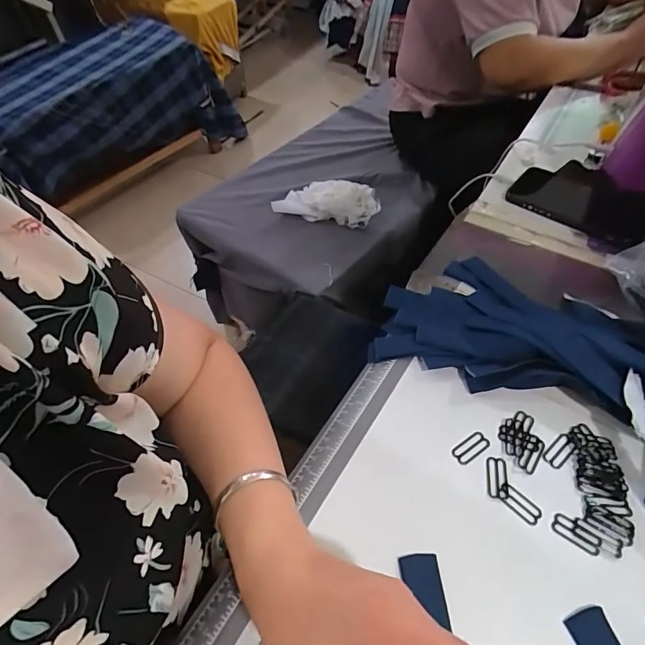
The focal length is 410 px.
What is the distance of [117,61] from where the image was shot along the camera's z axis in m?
1.38

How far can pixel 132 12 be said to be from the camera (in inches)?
59.31

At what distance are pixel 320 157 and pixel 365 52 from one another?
5.769 feet

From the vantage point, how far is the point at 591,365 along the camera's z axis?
1.162 feet

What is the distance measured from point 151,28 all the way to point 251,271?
1187mm

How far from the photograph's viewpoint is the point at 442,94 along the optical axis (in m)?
0.97

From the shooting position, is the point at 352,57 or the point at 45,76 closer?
the point at 45,76

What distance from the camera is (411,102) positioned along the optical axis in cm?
100.0

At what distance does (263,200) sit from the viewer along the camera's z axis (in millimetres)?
996

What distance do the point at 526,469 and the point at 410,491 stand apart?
97 mm

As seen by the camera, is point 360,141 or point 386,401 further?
point 360,141

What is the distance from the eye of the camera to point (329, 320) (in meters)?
0.79

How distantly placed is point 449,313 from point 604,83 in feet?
2.12

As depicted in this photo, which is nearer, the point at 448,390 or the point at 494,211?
the point at 448,390

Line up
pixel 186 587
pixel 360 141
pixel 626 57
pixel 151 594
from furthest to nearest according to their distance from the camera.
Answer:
1. pixel 360 141
2. pixel 626 57
3. pixel 186 587
4. pixel 151 594

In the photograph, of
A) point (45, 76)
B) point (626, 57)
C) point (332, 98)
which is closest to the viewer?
point (626, 57)

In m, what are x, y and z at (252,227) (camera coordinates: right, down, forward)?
(-0.172, -0.231, 0.990)

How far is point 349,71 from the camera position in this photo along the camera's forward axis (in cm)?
236.7

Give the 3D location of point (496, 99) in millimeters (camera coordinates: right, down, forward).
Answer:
(409, -525, 954)

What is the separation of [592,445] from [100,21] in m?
2.01

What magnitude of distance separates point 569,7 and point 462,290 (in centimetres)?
96.4

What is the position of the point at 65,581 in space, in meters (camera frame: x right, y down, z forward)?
(-0.124, 0.125, 0.195)

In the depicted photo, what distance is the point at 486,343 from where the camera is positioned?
0.38 m
